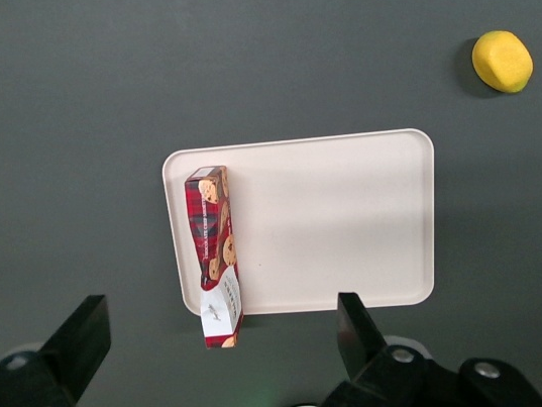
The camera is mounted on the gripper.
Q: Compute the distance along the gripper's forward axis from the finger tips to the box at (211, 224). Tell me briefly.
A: The box at (211, 224): 32.5 cm.
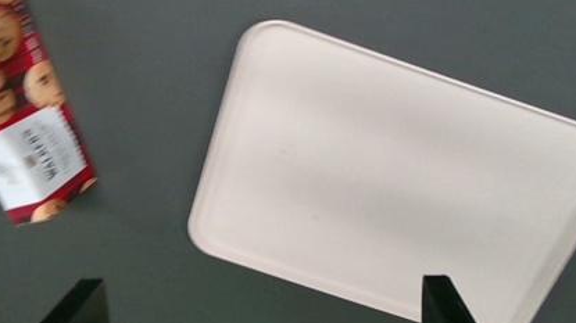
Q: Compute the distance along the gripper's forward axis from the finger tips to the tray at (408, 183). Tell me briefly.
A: The tray at (408, 183): 36.8 cm.
